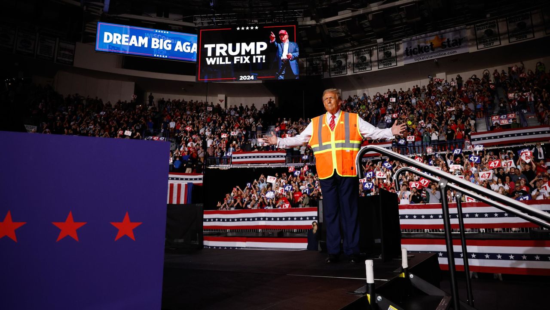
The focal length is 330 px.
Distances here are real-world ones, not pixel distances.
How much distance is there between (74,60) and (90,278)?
24693mm

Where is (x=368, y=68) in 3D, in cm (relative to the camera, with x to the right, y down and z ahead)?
(600, -551, 2131)

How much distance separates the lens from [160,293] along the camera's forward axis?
1729 mm

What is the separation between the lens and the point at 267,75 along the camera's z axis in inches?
671

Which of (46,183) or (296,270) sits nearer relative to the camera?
(46,183)

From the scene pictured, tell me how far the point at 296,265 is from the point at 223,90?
22929 millimetres

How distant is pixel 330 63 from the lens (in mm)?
22328

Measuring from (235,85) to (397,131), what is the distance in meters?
22.0

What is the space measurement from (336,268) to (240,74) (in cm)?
1493

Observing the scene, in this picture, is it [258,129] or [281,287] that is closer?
[281,287]

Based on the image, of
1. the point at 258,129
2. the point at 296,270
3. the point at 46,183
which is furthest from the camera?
the point at 258,129

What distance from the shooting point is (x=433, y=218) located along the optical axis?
22.8ft

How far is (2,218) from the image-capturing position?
145cm

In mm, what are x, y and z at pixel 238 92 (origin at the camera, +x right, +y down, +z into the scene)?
(-2844, -4839, 25797)

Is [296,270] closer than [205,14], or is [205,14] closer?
[296,270]

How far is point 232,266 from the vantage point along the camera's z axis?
4.04 metres

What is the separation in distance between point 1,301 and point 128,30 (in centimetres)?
2196

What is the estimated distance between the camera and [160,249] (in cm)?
175

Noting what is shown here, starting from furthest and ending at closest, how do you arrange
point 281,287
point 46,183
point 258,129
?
1. point 258,129
2. point 281,287
3. point 46,183

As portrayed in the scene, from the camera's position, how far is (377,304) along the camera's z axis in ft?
7.48

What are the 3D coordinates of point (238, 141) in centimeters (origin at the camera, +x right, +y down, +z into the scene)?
(-209, -75, 1895)

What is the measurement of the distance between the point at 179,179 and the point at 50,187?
14329 mm

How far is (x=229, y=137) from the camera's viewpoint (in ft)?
63.6
